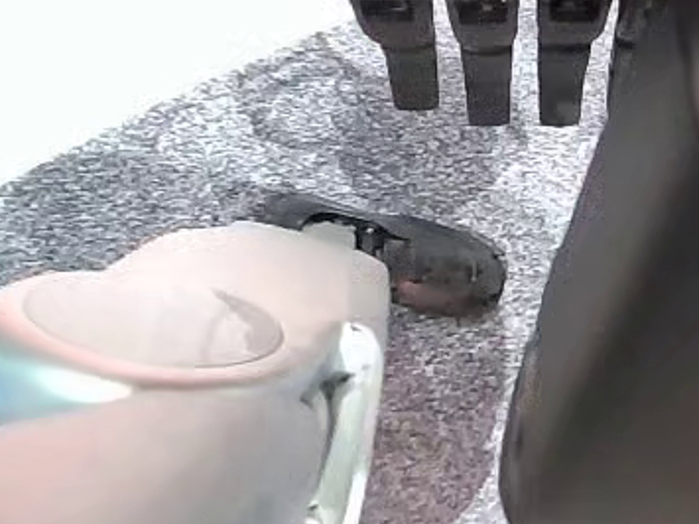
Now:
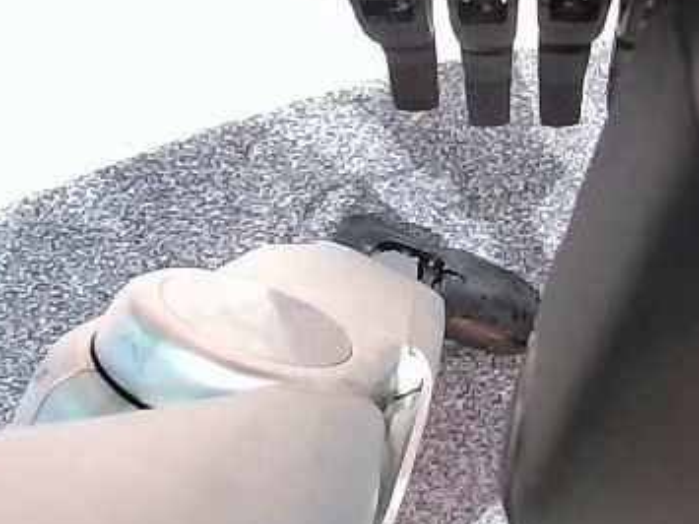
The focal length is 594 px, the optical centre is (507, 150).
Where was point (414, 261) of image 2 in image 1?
[350, 229]
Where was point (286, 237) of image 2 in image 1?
[214, 229]
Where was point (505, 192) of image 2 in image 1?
[440, 144]
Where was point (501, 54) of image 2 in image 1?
on the gripper
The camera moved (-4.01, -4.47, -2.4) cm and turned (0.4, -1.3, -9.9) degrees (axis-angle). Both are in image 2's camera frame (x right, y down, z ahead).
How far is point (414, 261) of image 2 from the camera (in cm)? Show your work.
In image 1: (350, 229)
Lens distortion: small
Without the rotation = (350, 229) rotated by (-0.4, 1.3, 9.9) degrees = (353, 206)
Shift in x = 353 - 414 = -61 px
Pixels from centre = 353 - 507 = -154 px
Depth = (focal length · move right - pixels from centre · move ahead) / shift = (594 · (-4.01) - (-154) · (-2.4)) / (-61) = (-2381.94 - 369.6) / (-61) = -2751.54 / (-61) = 45.1 cm
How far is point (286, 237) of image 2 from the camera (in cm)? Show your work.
In image 1: (214, 229)
Lens distortion: small
Without the rotation = (214, 229) rotated by (-0.4, 1.3, 9.9) degrees = (221, 182)
Shift in x = 221 - 286 = -65 px
Pixels from centre = 221 - 507 = -286 px
Depth = (focal length · move right - pixels from centre · move ahead) / shift = (594 · (-4.01) - (-286) · (-2.4)) / (-65) = (-2381.94 - 686.4) / (-65) = -3068.34 / (-65) = 47.2 cm
